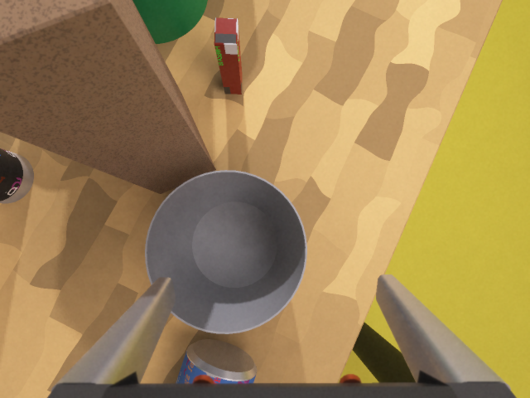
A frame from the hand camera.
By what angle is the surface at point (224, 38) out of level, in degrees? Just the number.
1
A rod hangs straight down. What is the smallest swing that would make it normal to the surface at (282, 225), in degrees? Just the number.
78
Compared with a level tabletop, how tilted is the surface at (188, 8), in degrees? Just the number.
89
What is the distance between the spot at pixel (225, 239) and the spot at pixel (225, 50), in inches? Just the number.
6.9
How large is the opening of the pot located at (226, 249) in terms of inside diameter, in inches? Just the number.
4.5
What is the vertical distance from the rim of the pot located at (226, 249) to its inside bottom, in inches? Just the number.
3.6
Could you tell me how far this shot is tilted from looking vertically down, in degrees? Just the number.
6
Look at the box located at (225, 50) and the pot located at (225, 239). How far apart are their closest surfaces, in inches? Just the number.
4.1
